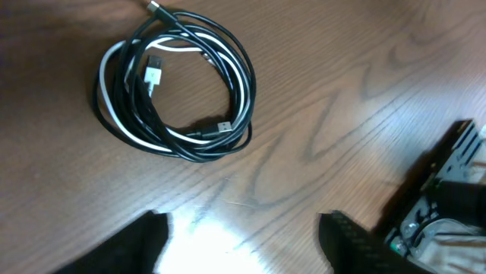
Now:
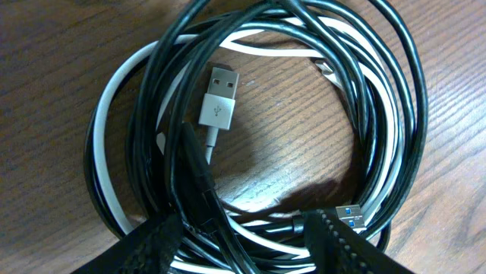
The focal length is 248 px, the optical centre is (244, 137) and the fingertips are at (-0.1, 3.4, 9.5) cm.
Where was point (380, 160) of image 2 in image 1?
[239, 100]
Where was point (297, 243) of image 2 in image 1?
[201, 138]
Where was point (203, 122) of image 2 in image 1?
[146, 79]
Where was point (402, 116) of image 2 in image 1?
[244, 76]
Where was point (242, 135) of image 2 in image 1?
[167, 89]
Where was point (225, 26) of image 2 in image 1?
[151, 36]
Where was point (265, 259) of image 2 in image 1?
[187, 146]
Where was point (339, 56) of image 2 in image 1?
[207, 48]
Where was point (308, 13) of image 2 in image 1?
[189, 31]
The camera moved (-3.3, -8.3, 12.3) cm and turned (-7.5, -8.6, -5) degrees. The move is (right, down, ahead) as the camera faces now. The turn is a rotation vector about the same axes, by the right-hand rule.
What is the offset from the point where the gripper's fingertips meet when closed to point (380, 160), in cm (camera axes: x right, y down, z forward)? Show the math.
In image 1: (239, 100)
Lens distortion: small
Without the rotation = (239, 100) rotated by (7.5, 8.6, 5) degrees = (282, 67)
Parallax in x = 282 − 380 = -98 px
Pixels from centre = 282 − 244 = 38 px
Depth = (focal length × move right − pixels from centre × move ahead) ÷ parallax = (248 × (-3.3) − 38 × 12.3) ÷ (-98) = (-818.4 − 467.4) ÷ (-98) = -1285.8 ÷ (-98) = 13.1 cm
Right of the camera = (x − centre x) × depth ÷ focal length = (380 − 244) × 13.1 ÷ 248 = 7.2 cm
Down from the camera = (y − centre y) × depth ÷ focal length = (160 − 137) × 13.1 ÷ 248 = 1.2 cm
From the fingertips = (right, down, depth) − fingertips = (7.2, 1.2, 13.1) − (-0.1, 3.4, 9.5) = (7.3, -2.2, 3.6) cm
Between the fingers? no
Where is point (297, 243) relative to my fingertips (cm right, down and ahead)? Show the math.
In image 1: (201, 138)
Lens distortion: small
Without the rotation = (201, 138) rotated by (7.5, 8.6, 5) degrees = (240, 103)
Parallax in y = 103 − 243 = -140 px
Pixels from centre = 103 − 137 = -34 px
Depth = (focal length × move down − pixels from centre × move ahead) ÷ parallax = (248 × (-8.3) − (-34) × 12.3) ÷ (-140) = (-2058.4 − (-418.2)) ÷ (-140) = -1640.2 ÷ (-140) = 11.7 cm
Right of the camera = (x − centre x) × depth ÷ focal length = (297 − 244) × 11.7 ÷ 248 = 2.5 cm
Down from the camera = (y − centre y) × depth ÷ focal length = (243 − 137) × 11.7 ÷ 248 = 5.0 cm
From the fingertips = (right, down, depth) − fingertips = (2.5, 5.0, 11.7) − (-0.1, 3.4, 9.5) = (2.6, 1.6, 2.2) cm
Between the fingers? no
